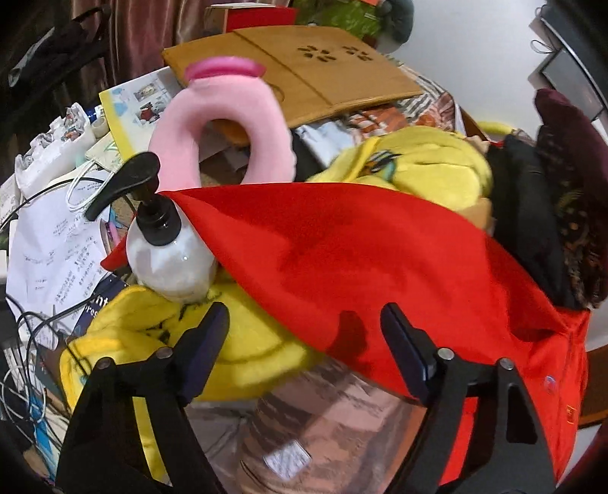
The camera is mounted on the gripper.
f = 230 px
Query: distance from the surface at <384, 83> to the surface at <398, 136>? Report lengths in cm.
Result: 22.2
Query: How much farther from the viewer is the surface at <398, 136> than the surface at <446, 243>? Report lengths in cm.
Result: 5.9
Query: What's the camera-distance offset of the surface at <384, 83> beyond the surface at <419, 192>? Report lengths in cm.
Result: 16.2
